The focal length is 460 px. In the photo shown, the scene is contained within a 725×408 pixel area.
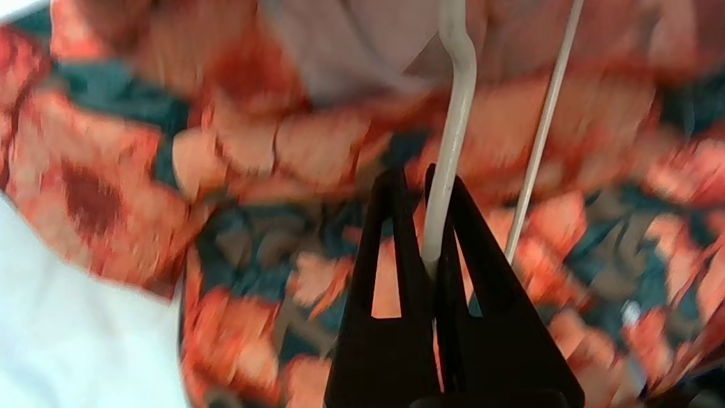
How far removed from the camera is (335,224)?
10.90 inches

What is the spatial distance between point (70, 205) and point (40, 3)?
0.426 feet

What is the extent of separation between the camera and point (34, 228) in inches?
9.42

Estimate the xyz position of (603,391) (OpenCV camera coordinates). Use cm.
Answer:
(15.4, 12.0, 28.3)

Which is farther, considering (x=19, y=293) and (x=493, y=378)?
(x=19, y=293)

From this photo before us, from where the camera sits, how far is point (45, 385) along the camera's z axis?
25.4cm

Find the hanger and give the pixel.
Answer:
[452, 105]

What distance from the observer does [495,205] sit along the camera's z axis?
0.972 feet

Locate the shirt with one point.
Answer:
(278, 154)

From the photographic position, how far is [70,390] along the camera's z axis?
0.256 metres

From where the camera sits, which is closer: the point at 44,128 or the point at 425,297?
the point at 425,297

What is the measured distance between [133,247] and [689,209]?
357 mm

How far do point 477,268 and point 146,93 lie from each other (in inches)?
8.69

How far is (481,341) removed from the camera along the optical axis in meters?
0.078

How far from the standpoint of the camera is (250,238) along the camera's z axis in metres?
0.266

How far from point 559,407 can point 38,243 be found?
0.289m

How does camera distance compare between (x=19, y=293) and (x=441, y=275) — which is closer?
(x=441, y=275)

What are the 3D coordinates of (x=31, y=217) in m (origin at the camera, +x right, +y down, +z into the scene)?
(-0.172, 0.007, 0.239)

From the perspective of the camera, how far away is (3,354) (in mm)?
252
